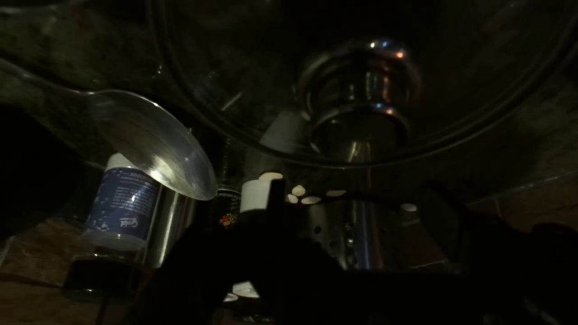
How much further away from here is the spot at pixel (136, 167) than the spot at pixel (518, 96) (millimeters)? 59 mm.
Depth estimate for the spot at pixel (215, 44), please. (Unit: millimeters) 169 mm.
Are the camera and the spot at pixel (498, 124) more than 380 mm apart? Return a boolean. False
Give the 3D distance separating the spot at pixel (215, 44) and the spot at pixel (156, 17). (Unit: millimeters) 29 mm.
At what distance from the camera does the spot at pixel (516, 45) appear (millimeters)? 163 mm.
At what distance from the camera does the spot at pixel (156, 17) appear (millimeters)? 156 mm.
Work out how far the spot at pixel (315, 181) is from the camera's viewpoint. (Unit: millimeters) 291 mm.
